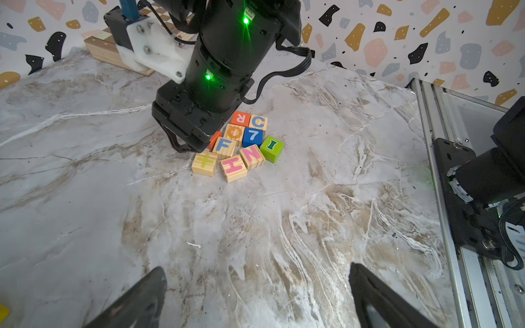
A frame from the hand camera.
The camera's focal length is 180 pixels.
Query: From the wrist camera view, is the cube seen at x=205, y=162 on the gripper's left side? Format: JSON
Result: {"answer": true}
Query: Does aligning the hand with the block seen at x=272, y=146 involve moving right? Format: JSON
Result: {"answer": true}
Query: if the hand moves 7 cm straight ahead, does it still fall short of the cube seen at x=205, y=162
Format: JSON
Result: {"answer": true}
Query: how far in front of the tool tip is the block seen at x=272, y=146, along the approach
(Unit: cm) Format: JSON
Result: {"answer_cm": 20.4}
